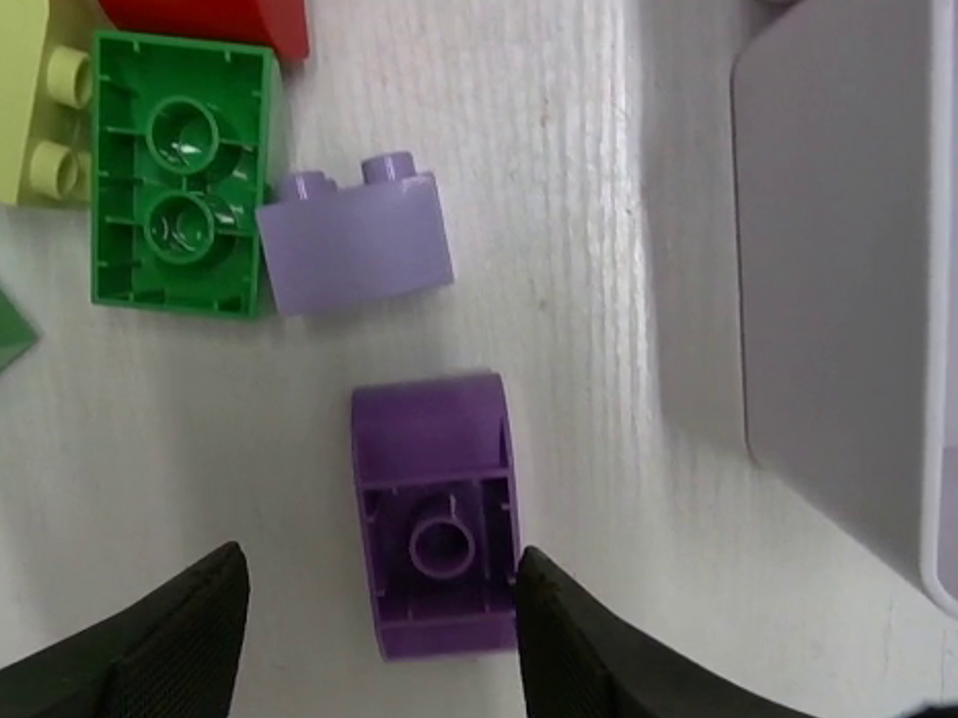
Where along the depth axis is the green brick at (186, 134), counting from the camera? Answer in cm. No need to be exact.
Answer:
15
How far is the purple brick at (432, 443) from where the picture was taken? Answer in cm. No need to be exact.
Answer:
16
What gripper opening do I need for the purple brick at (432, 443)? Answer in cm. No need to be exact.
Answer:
3
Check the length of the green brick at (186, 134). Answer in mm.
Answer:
47
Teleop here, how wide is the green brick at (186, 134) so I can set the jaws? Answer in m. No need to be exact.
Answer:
0.03
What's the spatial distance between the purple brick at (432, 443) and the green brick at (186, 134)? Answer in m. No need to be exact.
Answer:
0.07
